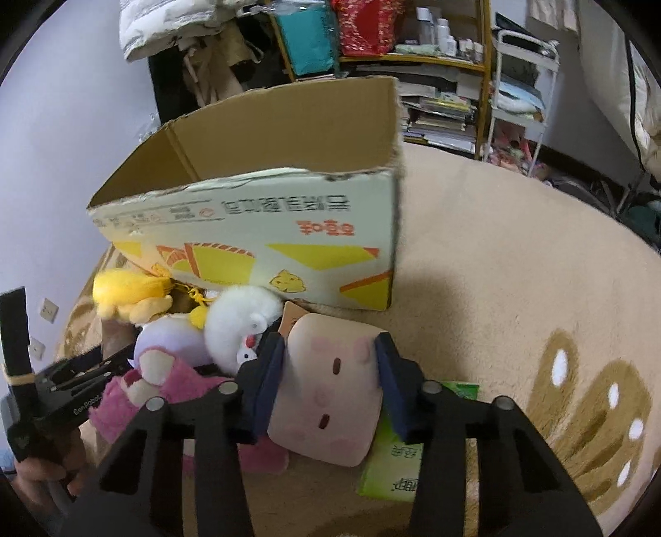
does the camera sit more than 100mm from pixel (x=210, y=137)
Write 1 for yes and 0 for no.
1
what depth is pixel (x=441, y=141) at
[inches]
~30.0in.
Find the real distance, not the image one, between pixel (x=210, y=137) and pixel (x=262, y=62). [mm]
~860mm.
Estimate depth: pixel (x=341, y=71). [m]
~0.636m.
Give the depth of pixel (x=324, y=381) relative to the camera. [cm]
~10.5cm.
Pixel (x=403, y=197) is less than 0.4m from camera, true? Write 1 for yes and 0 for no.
1
